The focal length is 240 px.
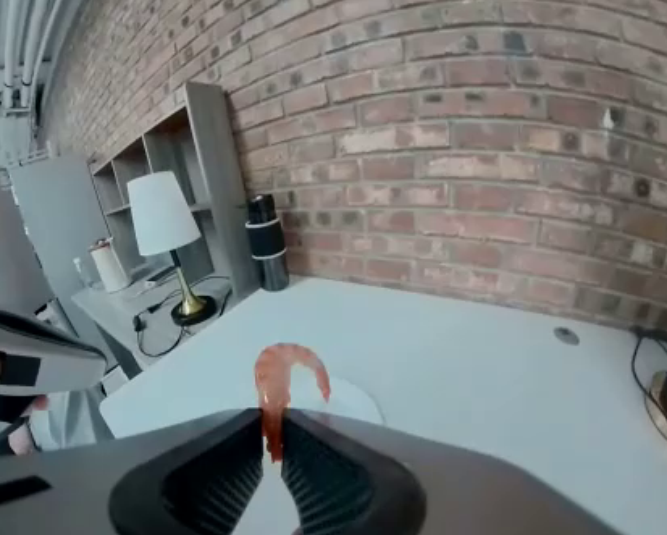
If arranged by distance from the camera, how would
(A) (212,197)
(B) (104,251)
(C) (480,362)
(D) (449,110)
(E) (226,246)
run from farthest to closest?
1. (B) (104,251)
2. (E) (226,246)
3. (A) (212,197)
4. (D) (449,110)
5. (C) (480,362)

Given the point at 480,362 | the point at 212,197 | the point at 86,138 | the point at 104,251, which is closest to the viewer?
the point at 480,362

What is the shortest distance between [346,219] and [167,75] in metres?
0.802

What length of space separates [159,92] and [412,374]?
1.136m

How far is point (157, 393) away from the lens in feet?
1.023

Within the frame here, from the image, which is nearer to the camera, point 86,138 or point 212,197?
point 212,197

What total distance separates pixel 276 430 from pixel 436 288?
21.46 inches

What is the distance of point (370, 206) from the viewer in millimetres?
565

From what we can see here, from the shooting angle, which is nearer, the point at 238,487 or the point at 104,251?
the point at 238,487

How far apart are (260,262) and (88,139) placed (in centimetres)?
164.4

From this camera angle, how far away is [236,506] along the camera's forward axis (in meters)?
0.066

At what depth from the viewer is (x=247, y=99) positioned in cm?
56.4

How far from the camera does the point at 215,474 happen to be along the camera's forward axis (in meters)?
0.058

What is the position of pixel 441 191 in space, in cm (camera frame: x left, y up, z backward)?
(-22.0, 15.3, -49.3)

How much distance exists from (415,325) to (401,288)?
14.5cm

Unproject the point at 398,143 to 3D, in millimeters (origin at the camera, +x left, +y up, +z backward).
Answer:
(-138, 251, -488)

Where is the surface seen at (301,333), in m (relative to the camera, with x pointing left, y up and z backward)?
(0.061, -0.131, -0.471)

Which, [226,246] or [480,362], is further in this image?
[226,246]

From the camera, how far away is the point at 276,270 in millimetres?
623

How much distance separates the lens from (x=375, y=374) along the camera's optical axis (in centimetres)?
36.9

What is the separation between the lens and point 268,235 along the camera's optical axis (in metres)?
0.578

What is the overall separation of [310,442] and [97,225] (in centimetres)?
180.4

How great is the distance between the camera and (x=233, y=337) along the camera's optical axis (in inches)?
18.31
